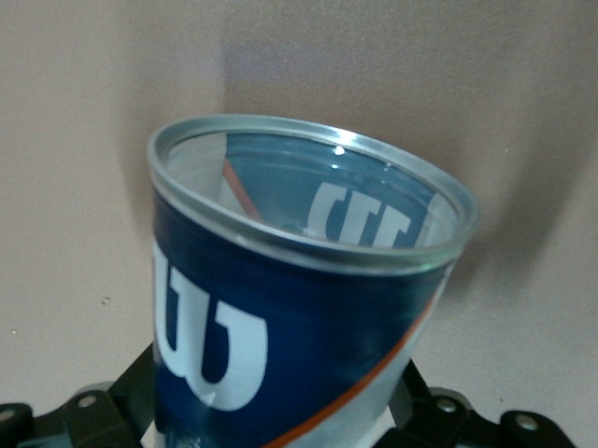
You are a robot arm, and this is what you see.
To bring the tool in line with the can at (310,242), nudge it right.
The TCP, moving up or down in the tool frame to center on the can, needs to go 6.6 cm up.
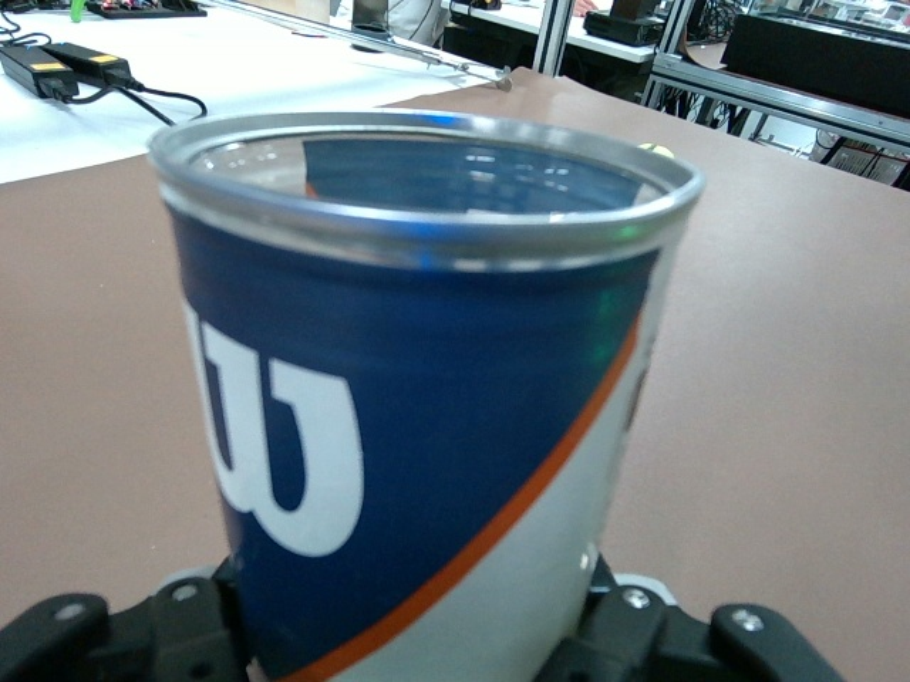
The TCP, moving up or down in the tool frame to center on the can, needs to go 7.7 cm up.
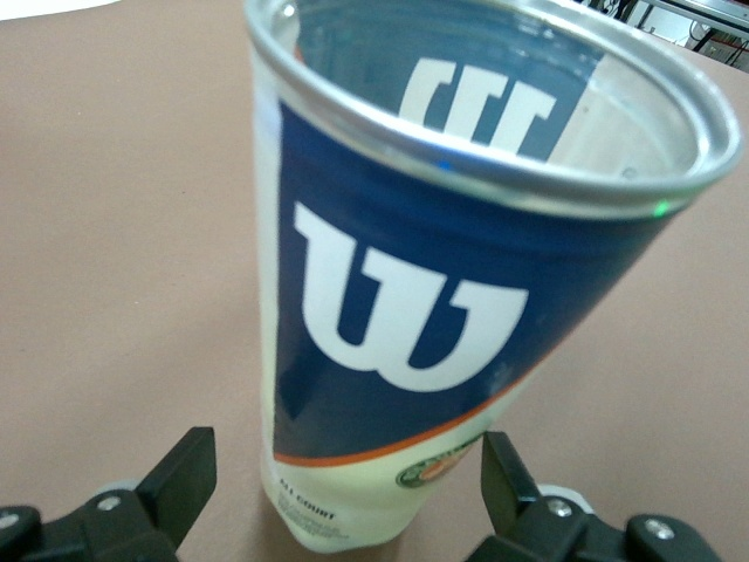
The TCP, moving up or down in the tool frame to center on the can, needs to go 8.8 cm up.
